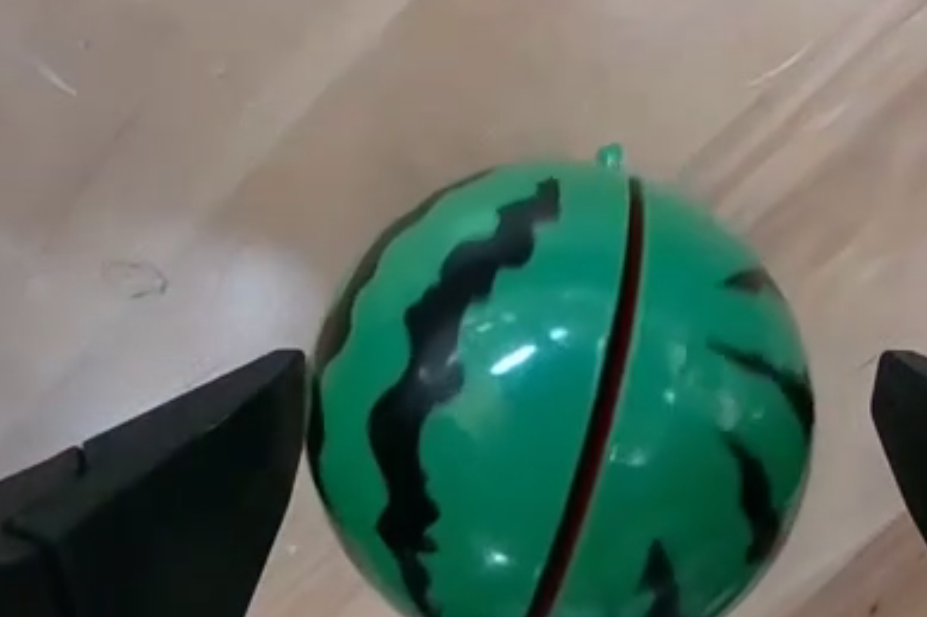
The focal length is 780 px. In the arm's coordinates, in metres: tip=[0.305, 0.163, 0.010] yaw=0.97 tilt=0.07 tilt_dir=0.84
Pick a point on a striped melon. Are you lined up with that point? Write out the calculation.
Striped melon: at (563, 415)
Going straight down, the gripper lands at: (610, 392)
Gap right in the picture: about -0.009 m
Gap up in the picture: about 0.011 m (as if seen from straight overhead; perspective puts the point's pixel below the landing spot)
Picture right, in the arm's axes = (cos(yaw), sin(yaw)) = (cos(0.97), sin(0.97)) = (0.565, 0.825)
Picture up, in the arm's axes = (-sin(yaw), cos(yaw)) = (-0.825, 0.565)
Move = gap right * picture right + gap up * picture up = -0.009 * (0.565, 0.825) + 0.011 * (-0.825, 0.565) = (-0.014, -0.001) m
Target = tip + move = (0.305, 0.163) + (-0.014, -0.001) = (0.291, 0.162) m
Distance to move = sqrt((-0.014)^2 + (-0.001)^2) = 0.014 m
Lined up (within 0.02 m)? 0.014 < 0.02, so yes
